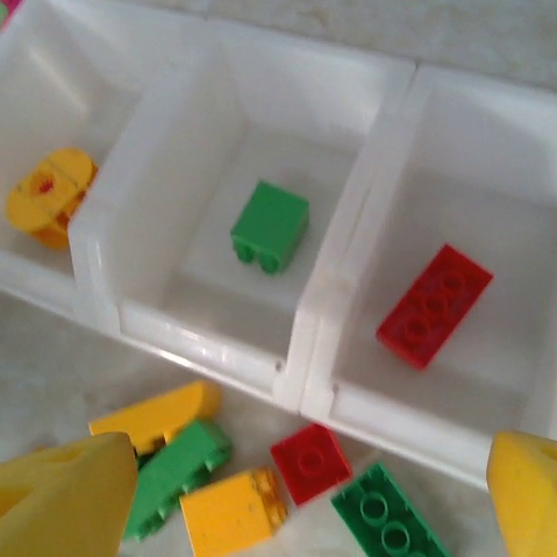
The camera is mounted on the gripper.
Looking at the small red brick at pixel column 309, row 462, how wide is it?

~3 centimetres

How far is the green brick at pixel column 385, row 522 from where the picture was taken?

~22 centimetres

